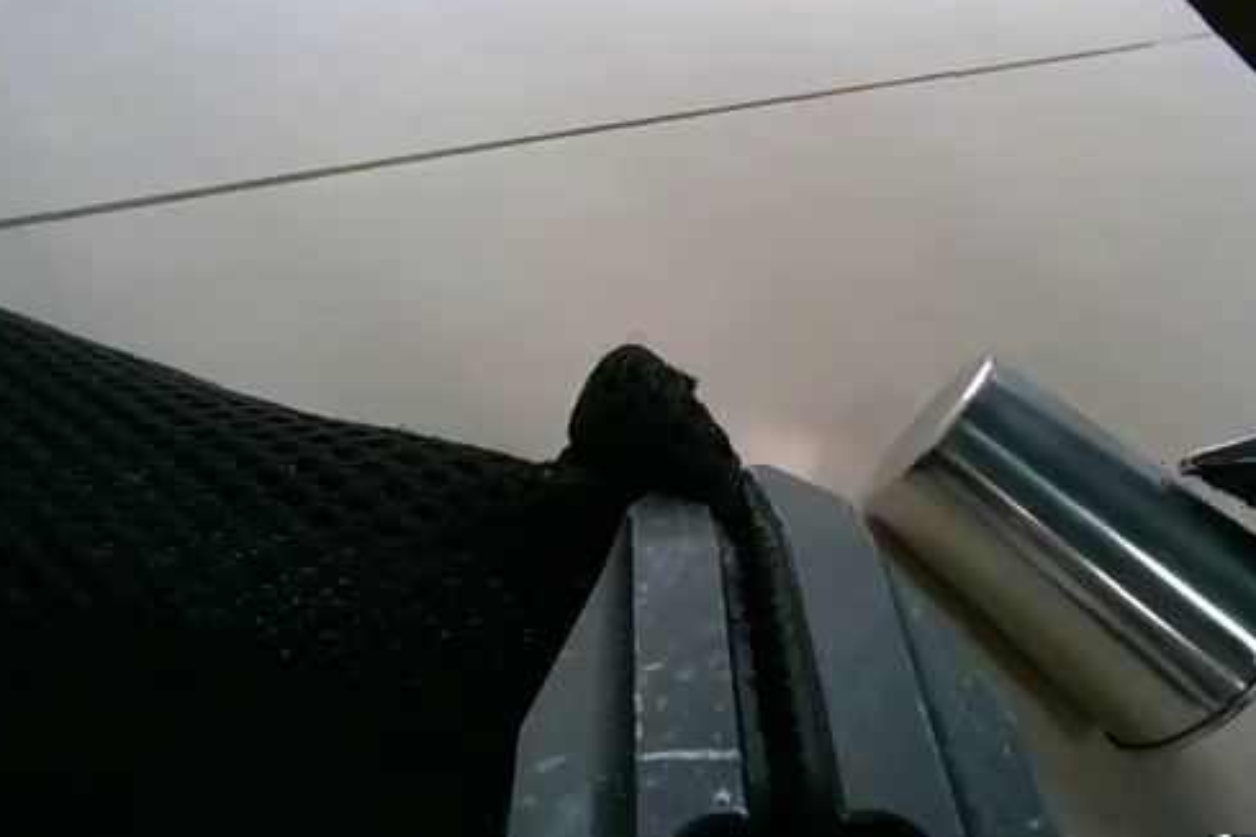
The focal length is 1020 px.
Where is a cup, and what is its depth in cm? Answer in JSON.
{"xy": [1087, 555], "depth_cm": 21.9}
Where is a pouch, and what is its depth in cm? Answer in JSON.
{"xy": [137, 607], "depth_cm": 12.0}
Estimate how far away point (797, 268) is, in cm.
28.5
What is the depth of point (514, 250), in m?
0.242
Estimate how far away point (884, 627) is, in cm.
7.0
